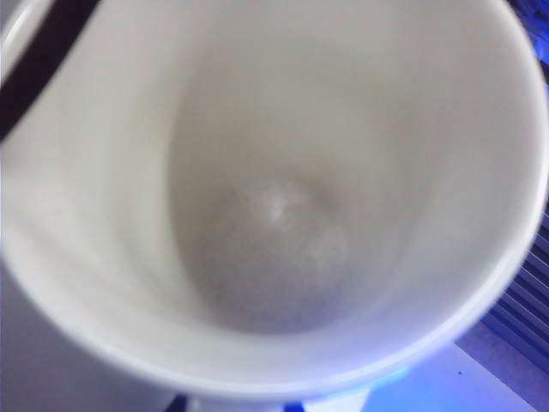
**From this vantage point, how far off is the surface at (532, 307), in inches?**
37.5 inches

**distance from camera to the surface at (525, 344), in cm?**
102.2 centimetres

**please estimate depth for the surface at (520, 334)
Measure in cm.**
101.8 centimetres

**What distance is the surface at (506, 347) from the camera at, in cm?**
106.5 centimetres

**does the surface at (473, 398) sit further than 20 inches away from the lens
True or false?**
true

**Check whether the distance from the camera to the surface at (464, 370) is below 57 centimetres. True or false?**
false

